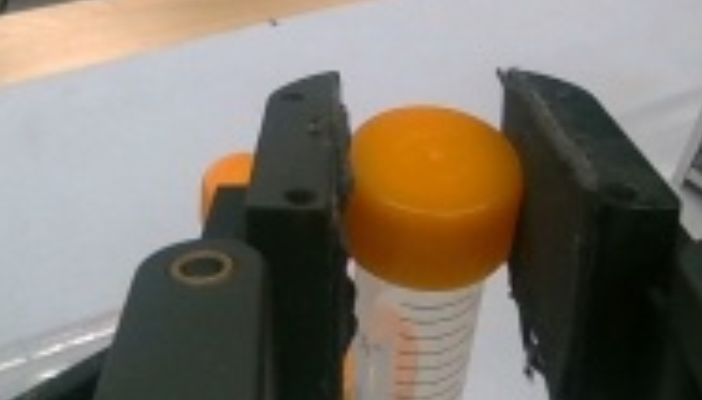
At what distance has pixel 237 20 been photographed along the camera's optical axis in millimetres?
498

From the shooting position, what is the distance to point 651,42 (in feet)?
1.597

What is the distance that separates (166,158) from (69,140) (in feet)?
0.151

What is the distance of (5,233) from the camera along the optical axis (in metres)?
0.320

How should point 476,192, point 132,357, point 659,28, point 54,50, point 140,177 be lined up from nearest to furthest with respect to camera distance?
point 132,357 → point 476,192 → point 140,177 → point 54,50 → point 659,28

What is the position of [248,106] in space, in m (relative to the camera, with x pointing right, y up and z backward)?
(-0.051, 0.046, -0.397)

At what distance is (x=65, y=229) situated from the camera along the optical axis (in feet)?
1.065

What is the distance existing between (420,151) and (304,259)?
2.4cm

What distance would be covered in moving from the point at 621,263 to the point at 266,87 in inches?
13.74

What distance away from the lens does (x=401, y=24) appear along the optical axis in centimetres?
47.3

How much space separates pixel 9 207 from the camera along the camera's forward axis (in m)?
0.330

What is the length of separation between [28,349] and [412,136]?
22.8 centimetres

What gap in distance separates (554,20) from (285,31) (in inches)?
6.66

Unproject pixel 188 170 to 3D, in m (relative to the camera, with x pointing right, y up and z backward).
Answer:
(-0.072, 0.014, -0.359)

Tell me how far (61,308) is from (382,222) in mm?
236

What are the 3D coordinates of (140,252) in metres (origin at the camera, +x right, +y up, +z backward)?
(-0.083, -0.020, -0.320)

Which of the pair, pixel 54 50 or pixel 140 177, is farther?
pixel 54 50

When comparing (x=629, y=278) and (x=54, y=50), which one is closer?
(x=629, y=278)

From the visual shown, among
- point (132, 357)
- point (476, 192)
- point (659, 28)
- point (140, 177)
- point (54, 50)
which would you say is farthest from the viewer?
point (659, 28)

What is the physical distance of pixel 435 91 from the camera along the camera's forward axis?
0.425m

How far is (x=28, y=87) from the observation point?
1.283ft

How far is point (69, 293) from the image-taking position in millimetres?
302

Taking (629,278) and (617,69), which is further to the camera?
(617,69)
